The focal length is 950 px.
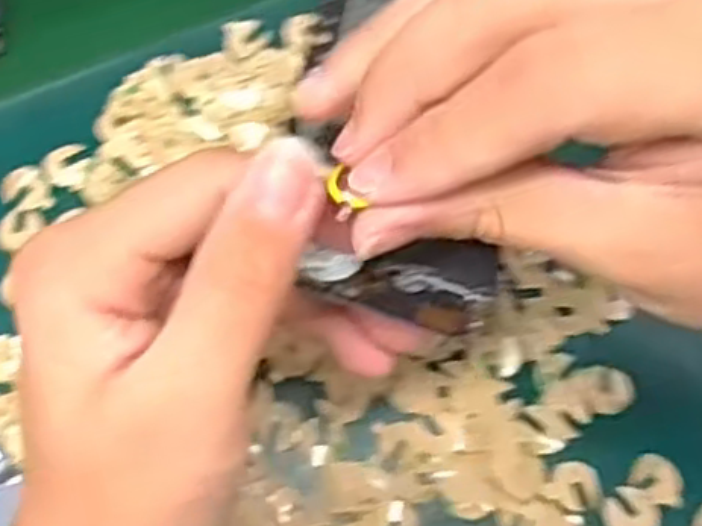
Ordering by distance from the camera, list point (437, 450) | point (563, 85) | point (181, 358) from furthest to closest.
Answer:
point (437, 450) > point (181, 358) > point (563, 85)

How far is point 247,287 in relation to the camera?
0.21 meters

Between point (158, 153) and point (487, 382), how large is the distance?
154 millimetres

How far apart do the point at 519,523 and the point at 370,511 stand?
0.05 m

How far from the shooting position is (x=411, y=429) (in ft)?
1.16

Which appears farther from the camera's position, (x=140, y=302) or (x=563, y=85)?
(x=140, y=302)

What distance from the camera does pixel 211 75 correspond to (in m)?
0.39

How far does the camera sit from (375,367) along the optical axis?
274 mm

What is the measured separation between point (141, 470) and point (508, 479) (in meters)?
0.18

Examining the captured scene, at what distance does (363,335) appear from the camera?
27.5cm

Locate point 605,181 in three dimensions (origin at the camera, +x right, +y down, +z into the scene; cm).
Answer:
(5.3, -1.7, 21.6)

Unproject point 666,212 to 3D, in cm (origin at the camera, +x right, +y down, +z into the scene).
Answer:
(6.6, -1.0, 21.6)

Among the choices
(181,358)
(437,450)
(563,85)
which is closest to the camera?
(563,85)

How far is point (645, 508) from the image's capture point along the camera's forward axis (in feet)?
1.17

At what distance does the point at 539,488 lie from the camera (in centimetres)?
35.4

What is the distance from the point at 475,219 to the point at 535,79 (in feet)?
0.13

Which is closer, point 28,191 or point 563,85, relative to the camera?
point 563,85

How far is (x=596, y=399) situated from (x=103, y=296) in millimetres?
212

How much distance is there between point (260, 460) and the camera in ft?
1.13

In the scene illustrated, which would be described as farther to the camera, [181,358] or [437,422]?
[437,422]

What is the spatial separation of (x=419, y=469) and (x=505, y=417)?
0.04 metres

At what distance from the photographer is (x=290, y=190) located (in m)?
0.22

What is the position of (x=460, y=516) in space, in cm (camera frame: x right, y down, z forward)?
(3.8, 9.0, 34.8)
